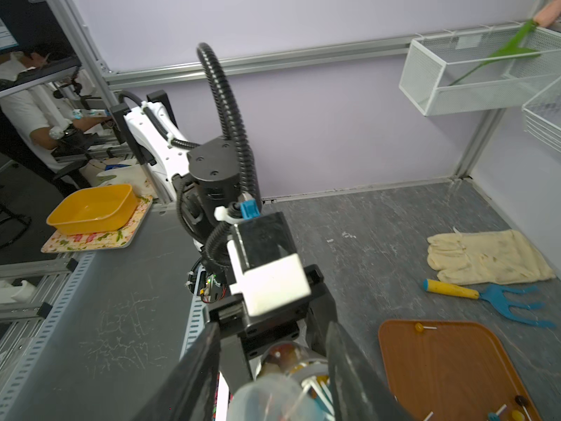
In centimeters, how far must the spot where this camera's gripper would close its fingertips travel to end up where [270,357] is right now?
9.1

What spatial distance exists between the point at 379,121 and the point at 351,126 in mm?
80

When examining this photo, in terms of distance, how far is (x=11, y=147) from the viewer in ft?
3.56

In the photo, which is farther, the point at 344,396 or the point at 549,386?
the point at 549,386

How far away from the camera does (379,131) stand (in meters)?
0.70

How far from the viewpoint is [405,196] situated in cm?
75.3

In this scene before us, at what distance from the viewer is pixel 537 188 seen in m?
0.60

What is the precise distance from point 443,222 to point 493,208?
160mm

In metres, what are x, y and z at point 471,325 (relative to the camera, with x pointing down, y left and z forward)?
(0.216, -0.384, 0.497)

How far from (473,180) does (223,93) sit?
3.051 ft

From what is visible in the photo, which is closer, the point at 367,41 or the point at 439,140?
the point at 367,41

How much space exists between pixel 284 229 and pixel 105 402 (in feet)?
1.91

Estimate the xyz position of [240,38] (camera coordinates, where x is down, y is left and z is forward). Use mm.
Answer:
(-368, 93, 527)

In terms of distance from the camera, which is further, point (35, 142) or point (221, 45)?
point (35, 142)

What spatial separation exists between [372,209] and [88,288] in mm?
827

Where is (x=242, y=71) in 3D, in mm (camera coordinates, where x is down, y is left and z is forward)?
(-310, 91, 551)

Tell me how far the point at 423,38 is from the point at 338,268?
531 mm

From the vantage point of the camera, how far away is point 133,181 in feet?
2.71

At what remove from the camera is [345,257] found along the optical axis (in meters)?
0.62

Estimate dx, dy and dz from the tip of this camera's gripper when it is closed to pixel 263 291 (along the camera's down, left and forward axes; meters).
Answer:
(-0.012, 0.005, 0.020)

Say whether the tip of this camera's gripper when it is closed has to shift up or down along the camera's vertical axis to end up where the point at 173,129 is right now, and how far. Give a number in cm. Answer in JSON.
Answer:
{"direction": "up", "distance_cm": 16.0}

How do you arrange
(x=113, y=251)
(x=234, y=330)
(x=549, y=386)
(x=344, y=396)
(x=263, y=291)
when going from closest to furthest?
(x=344, y=396) → (x=263, y=291) → (x=234, y=330) → (x=549, y=386) → (x=113, y=251)

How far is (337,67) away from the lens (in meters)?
0.58

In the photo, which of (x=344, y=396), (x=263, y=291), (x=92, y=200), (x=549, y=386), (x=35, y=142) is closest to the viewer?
(x=344, y=396)

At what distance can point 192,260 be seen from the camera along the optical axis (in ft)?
2.14

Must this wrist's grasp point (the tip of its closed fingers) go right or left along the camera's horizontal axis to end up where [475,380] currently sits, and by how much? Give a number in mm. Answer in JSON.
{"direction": "right", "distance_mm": 349}

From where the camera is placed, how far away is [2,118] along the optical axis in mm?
1052
